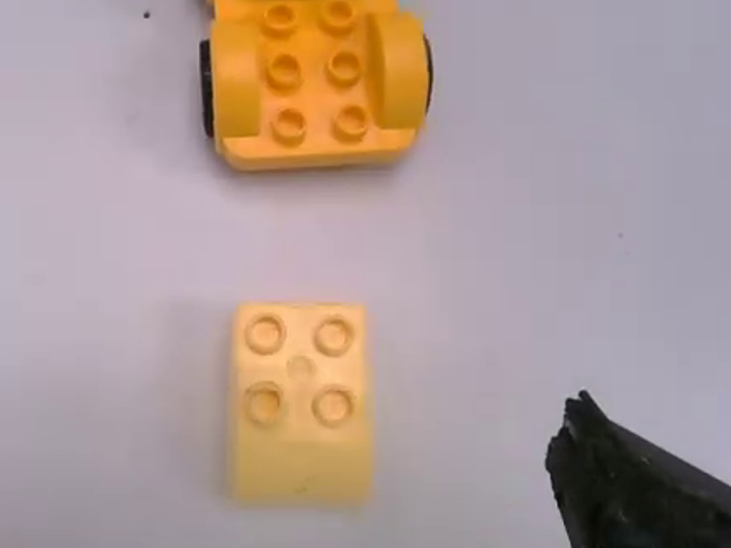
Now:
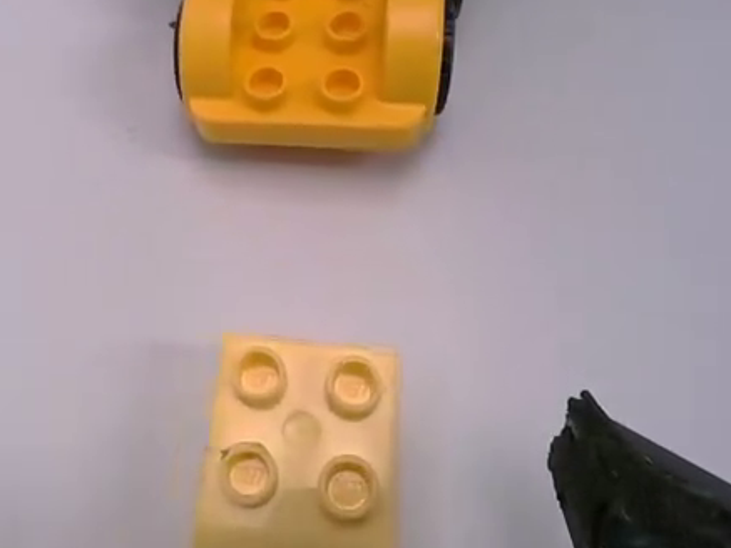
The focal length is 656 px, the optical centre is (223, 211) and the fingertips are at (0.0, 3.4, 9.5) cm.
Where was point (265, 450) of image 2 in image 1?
[275, 386]
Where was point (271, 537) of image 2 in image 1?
[282, 447]
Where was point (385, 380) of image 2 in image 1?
[358, 326]
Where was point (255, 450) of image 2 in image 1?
[268, 386]
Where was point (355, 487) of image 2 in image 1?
[340, 405]
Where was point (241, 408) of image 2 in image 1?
[253, 356]
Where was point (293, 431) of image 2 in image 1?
[293, 370]
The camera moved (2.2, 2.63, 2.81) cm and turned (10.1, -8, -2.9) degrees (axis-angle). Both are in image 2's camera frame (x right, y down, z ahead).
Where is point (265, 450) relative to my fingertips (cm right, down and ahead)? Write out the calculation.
Match in image 1: (275, 386)
Lens distortion: small
With the camera's turn undone = (275, 386) rotated by (-10.1, 8, 2.9) degrees = (363, 528)
Parallax in x = 363 - 265 = 98 px
Pixels from centre = 363 - 223 = 140 px
Depth = (focal length * move right - pixels from centre * move ahead) / parallax = (656 * 2.2 - 140 * 2.81) / 98 = (1443.2 - 393.4) / 98 = 1049.8 / 98 = 10.7 cm
Right of the camera = (x - centre x) * depth / focal length = (265 - 223) * 10.7 / 656 = 0.7 cm
Down from the camera = (y - centre y) * depth / focal length = (450 - 211) * 10.7 / 656 = 3.9 cm
From the fingertips = (right, down, depth) - fingertips = (0.7, 3.9, 10.7) - (0.0, 3.4, 9.5) = (0.7, 0.5, 1.2) cm
Would the fingertips close on that exact spot? maybe
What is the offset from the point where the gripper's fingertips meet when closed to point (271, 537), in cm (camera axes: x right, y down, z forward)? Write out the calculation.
Match in image 1: (282, 447)
Lens distortion: small
With the camera's turn undone = (282, 447) rotated by (-10.1, 8, 2.9) degrees = (369, 601)
Parallax in x = 369 - 271 = 98 px
Pixels from centre = 369 - 223 = 146 px
Depth = (focal length * move right - pixels from centre * move ahead) / parallax = (656 * 2.2 - 146 * 2.81) / 98 = (1443.2 - 410.26) / 98 = 1032.94 / 98 = 10.5 cm
Right of the camera = (x - centre x) * depth / focal length = (271 - 223) * 10.5 / 656 = 0.8 cm
Down from the camera = (y - centre y) * depth / focal length = (537 - 211) * 10.5 / 656 = 5.2 cm
From the fingertips = (right, down, depth) - fingertips = (0.8, 5.2, 10.5) - (0.0, 3.4, 9.5) = (0.8, 1.8, 1.0) cm
Would the fingertips close on that exact spot? no
